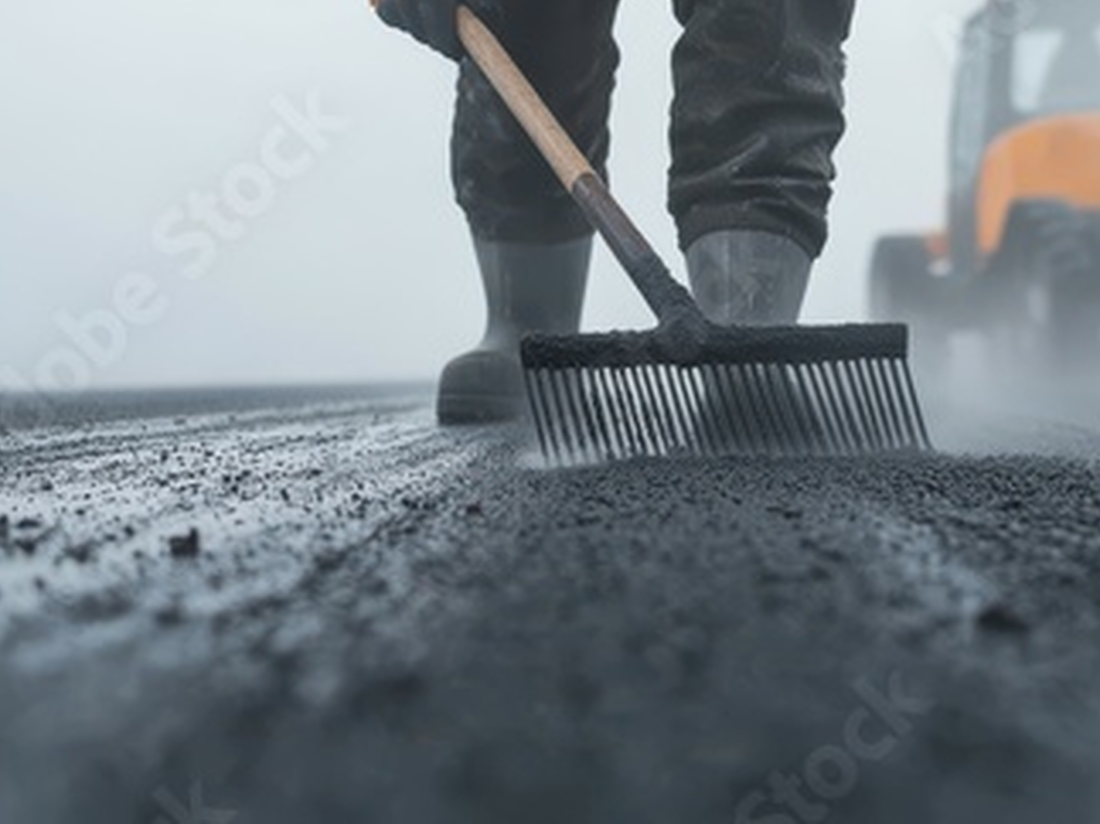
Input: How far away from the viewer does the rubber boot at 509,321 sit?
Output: 3.83 m
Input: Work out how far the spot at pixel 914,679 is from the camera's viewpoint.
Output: 1.93 m
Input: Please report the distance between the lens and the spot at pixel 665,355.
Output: 2.81 m
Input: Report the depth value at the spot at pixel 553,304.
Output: 3.86 m
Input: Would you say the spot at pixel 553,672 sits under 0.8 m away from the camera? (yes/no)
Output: No
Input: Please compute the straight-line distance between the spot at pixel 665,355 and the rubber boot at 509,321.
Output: 1.05 m
